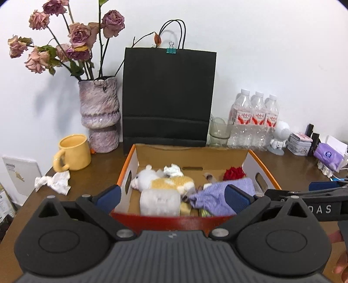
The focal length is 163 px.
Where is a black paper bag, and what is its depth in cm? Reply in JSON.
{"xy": [167, 98], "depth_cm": 44.2}
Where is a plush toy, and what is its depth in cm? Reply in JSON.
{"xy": [165, 183], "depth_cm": 31.8}
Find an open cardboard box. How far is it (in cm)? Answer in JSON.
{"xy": [264, 169], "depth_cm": 35.9}
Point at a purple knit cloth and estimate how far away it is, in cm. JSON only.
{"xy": [217, 196], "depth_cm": 29.6}
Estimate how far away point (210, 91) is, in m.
0.425
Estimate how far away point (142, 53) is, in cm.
38.9
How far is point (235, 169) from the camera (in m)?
0.387
